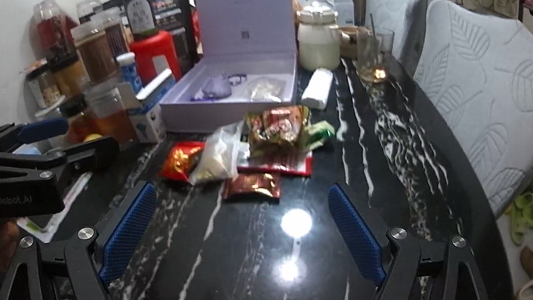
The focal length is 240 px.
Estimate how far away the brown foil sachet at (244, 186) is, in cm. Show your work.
Real span ≈ 6.7 cm
Endpoints: (225, 186), (280, 187)
Span in pixels = √((280 - 225)² + (187 - 186)²) = 55 px
Distance = focal length · real span / span in pixels = 240 · 6.7 / 55 = 29.2 cm
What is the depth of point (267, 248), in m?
0.21
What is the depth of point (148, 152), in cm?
37.4
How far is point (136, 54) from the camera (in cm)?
42.6
